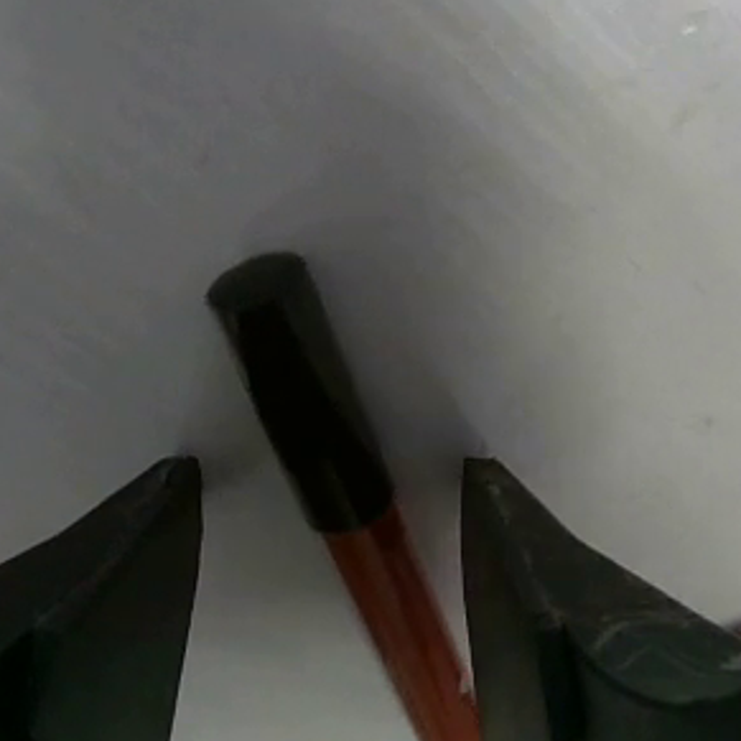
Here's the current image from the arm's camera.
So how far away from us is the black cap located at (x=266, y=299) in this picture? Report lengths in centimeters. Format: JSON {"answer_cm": 12.3}
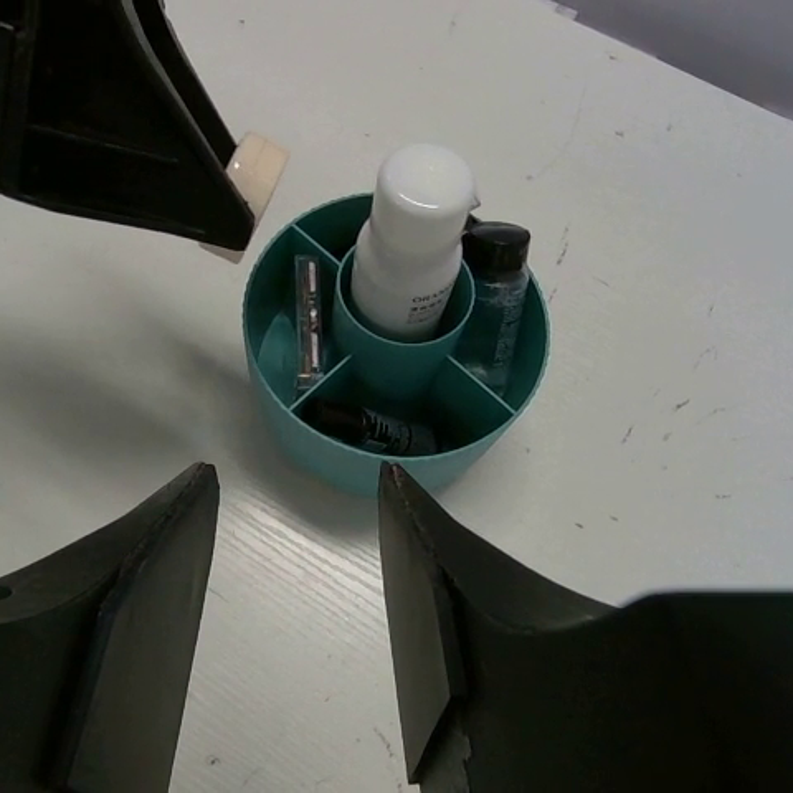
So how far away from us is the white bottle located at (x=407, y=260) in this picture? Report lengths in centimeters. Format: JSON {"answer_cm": 24.5}
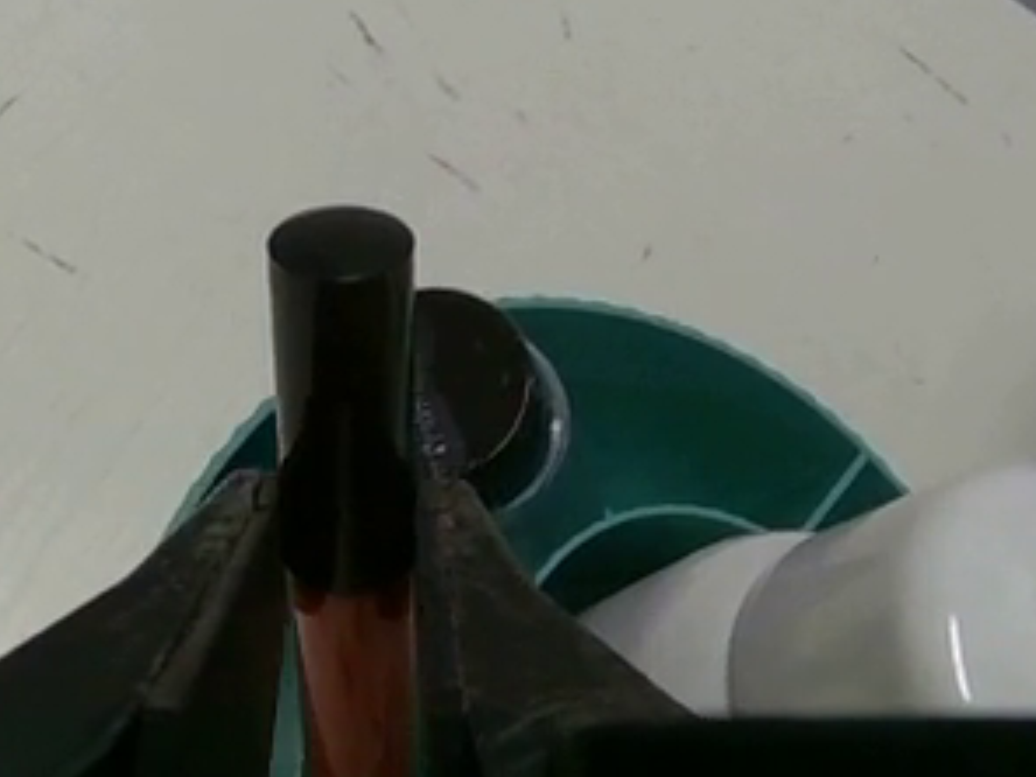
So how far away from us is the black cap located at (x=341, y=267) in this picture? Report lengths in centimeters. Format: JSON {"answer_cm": 12.2}
